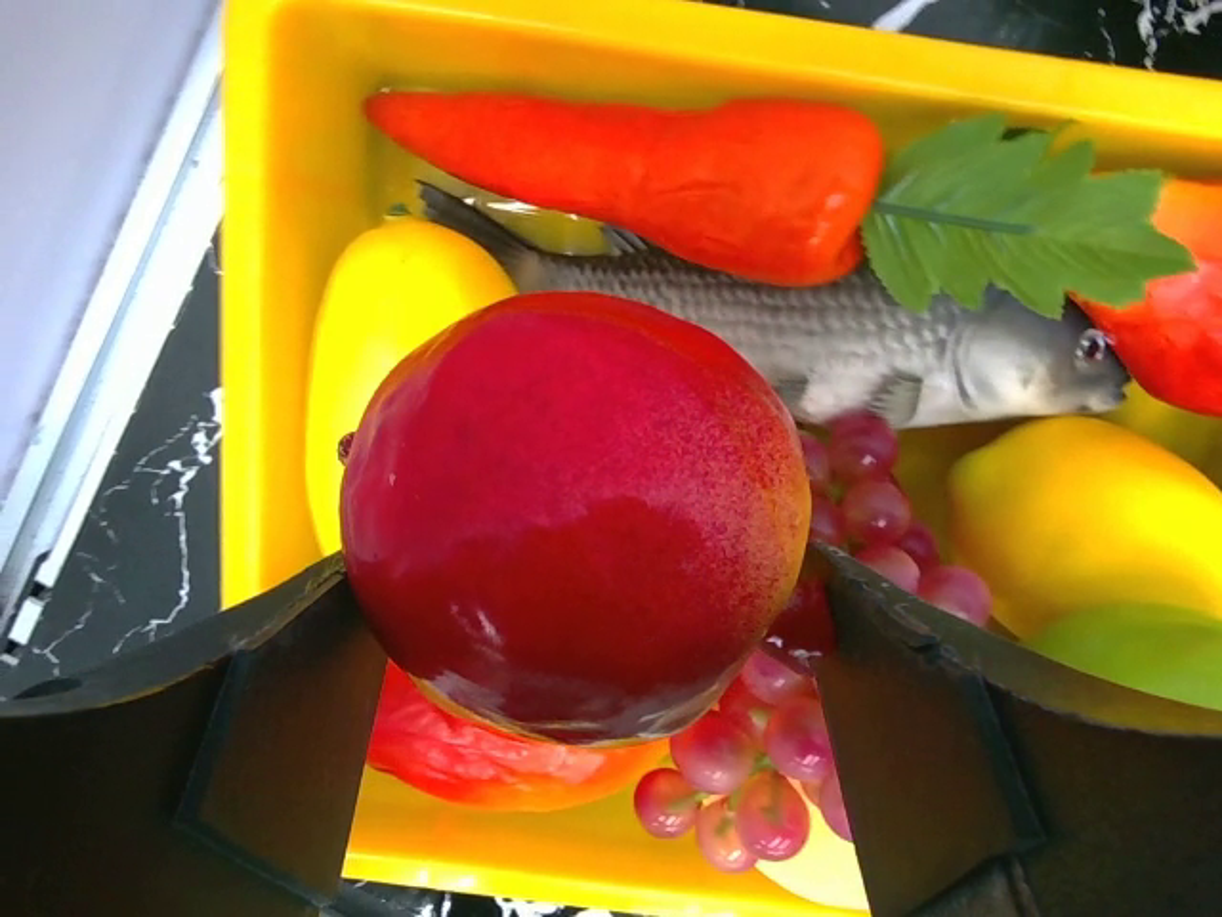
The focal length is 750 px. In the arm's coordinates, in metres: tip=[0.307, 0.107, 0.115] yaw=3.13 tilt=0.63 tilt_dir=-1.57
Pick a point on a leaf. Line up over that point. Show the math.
Leaf: pixel (982, 205)
Going straight down, the gripper lands at: (604, 562)
Gap right in the image ≈ 0.079 m
Gap up in the image ≈ 0.072 m
Image right, in the arm's axes = (cos(yaw), sin(yaw)) = (cos(3.13), sin(3.13)) = (-1.000, 0.012)
Image up, in the arm's axes = (-sin(yaw), cos(yaw)) = (-0.012, -1.000)
Move = gap right × image right + gap up × image up = 0.079 × (-1.000, 0.012) + 0.072 × (-0.012, -1.000) = (-0.080, -0.071) m
Target = tip + move = (0.307, 0.107) + (-0.080, -0.071) = (0.227, 0.036) m
Distance to move = √((-0.080)² + (-0.071)²) = 0.107 m
Lined up before the move (within 0.02 m)? 0.107 ≥ 0.02, so no
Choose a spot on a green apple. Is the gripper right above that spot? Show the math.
Green apple: pixel (1152, 648)
Going straight down, the gripper lands at: (604, 562)
Gap right in the image ≈ 0.119 m
Gap up in the image ≈ -0.021 m
Image right, in the arm's axes = (cos(yaw), sin(yaw)) = (cos(3.13), sin(3.13)) = (-1.000, 0.012)
Image up, in the arm's axes = (-sin(yaw), cos(yaw)) = (-0.012, -1.000)
Move = gap right × image right + gap up × image up = 0.119 × (-1.000, 0.012) + (-0.021) × (-0.012, -1.000) = (-0.119, 0.022) m
Target = tip + move = (0.307, 0.107) + (-0.119, 0.022) = (0.188, 0.129) m
Distance to move = √((-0.119)² + 0.022²) = 0.121 m
Lined up (within 0.02 m)? 0.121 ≥ 0.02, so no
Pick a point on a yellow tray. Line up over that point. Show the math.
Yellow tray: pixel (308, 167)
Going straight down, the gripper lands at: (604, 562)
Gap right in the image ≈ -0.076 m
Gap up in the image ≈ 0.082 m
Image right, in the arm's axes = (cos(yaw), sin(yaw)) = (cos(3.13), sin(3.13)) = (-1.000, 0.012)
Image up, in the arm's axes = (-sin(yaw), cos(yaw)) = (-0.012, -1.000)
Move = gap right × image right + gap up × image up = -0.076 × (-1.000, 0.012) + 0.082 × (-0.012, -1.000) = (0.075, -0.083) m
Target = tip + move = (0.307, 0.107) + (0.075, -0.083) = (0.382, 0.024) m
Distance to move = √(0.075² + (-0.083)²) = 0.112 m
Lined up before the move (within 0.02 m)? 0.112 ≥ 0.02, so no
